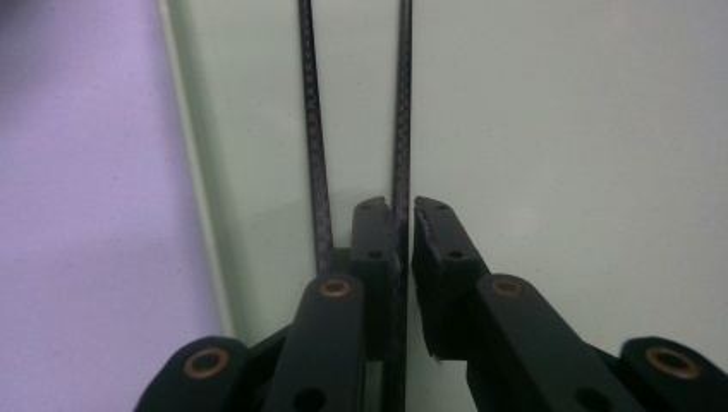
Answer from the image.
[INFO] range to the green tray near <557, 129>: 15.0 centimetres
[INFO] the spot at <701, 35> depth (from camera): 19.7 centimetres
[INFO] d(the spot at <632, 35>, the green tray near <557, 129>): 8.4 centimetres
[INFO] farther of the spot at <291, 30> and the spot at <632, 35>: the spot at <632, 35>
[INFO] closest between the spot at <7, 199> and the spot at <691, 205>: the spot at <7, 199>
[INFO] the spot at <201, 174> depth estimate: 10.8 centimetres
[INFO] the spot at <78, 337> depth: 9.2 centimetres
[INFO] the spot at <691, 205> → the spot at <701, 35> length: 10.9 centimetres
